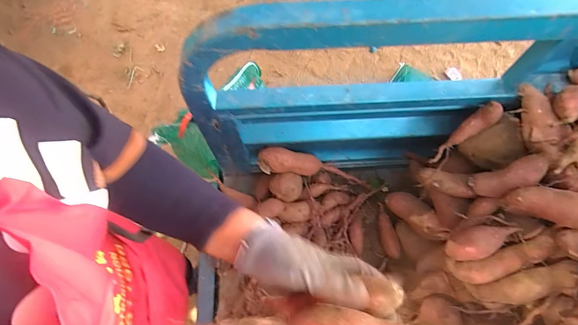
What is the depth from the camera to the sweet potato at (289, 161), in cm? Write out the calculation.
Opposite edges: (257, 159), (322, 163)
Physical size parallel to the image plane: about 14.1 cm
Apparent size = sqrt((322 - 257)^2 + (163 - 159)^2) = 65 px
Focal length: about 300 px
Distance from the camera = focal length * physical size / apparent size = 300 * 14.1 / 65 = 65.1 cm
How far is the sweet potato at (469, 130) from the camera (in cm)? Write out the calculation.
Opposite edges: (428, 160), (503, 111)
Physical size parallel to the image plane: about 15.4 cm
Apparent size = sqrt((503 - 428)^2 + (160 - 111)^2) = 90 px
Distance from the camera = focal length * physical size / apparent size = 300 * 15.4 / 90 = 51.3 cm
